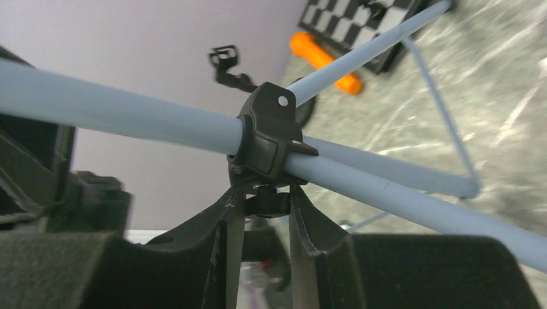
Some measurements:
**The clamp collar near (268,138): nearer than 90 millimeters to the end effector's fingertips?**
Yes

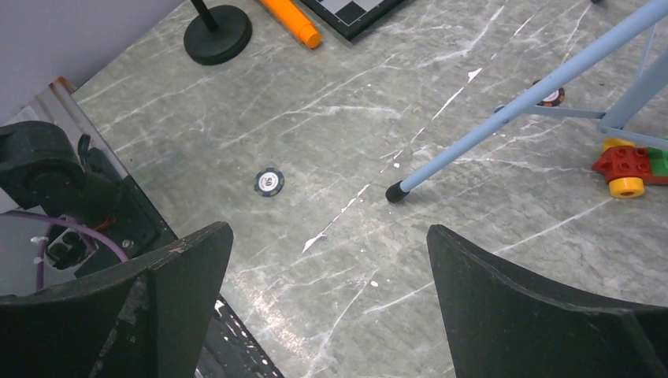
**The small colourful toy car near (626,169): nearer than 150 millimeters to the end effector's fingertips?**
No

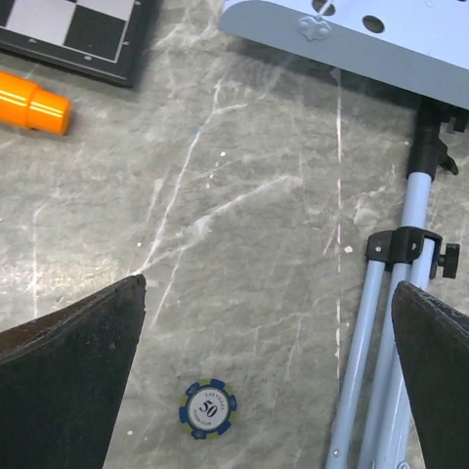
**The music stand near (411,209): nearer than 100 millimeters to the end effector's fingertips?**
No

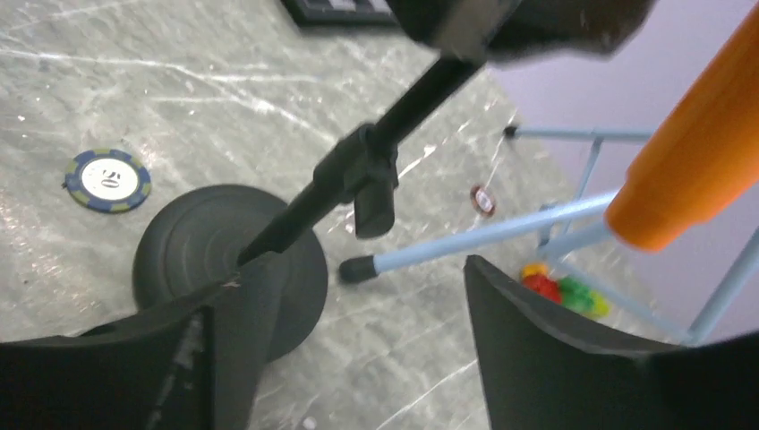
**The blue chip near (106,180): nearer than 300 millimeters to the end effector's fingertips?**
Yes

